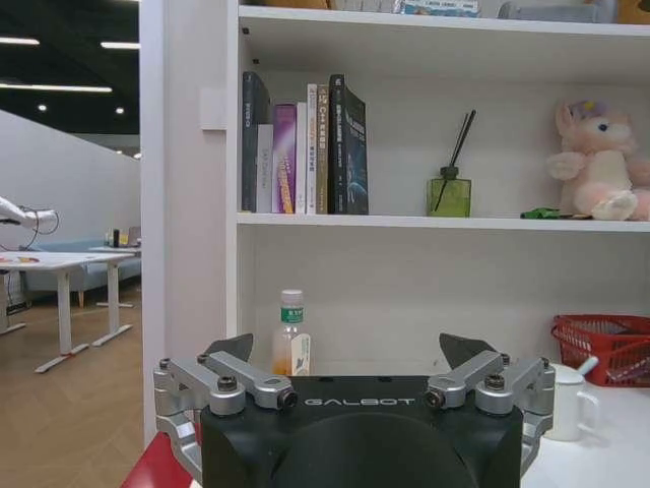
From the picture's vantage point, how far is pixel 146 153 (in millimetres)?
897

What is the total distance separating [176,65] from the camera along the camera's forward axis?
891 mm

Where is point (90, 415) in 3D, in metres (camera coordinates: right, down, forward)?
(-1.276, 0.898, 2.159)

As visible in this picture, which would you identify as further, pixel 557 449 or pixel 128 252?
pixel 128 252

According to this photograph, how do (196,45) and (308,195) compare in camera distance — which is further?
(196,45)

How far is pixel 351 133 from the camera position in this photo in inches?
31.64

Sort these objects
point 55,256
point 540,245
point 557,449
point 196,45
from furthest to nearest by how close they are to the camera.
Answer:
point 55,256, point 540,245, point 196,45, point 557,449

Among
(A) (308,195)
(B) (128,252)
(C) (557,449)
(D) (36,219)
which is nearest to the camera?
(C) (557,449)

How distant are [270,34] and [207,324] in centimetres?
63.4

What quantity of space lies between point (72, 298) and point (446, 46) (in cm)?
529.0

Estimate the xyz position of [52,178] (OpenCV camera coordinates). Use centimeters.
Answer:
(-328.2, -85.5, 476.8)

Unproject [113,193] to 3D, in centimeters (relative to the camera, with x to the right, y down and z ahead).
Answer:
(-305.8, -80.5, 572.9)

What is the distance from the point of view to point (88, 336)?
3.545m

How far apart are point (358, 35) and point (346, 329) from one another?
24.44 inches

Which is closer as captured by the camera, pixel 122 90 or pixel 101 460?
pixel 101 460

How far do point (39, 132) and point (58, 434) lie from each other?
3.383m

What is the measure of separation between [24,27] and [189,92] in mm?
6362

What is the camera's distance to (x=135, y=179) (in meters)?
5.735

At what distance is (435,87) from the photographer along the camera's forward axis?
909 millimetres

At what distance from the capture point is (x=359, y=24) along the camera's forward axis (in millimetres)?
674

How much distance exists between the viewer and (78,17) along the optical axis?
5.348 m

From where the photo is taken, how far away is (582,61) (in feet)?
2.620

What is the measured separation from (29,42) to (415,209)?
6244 millimetres
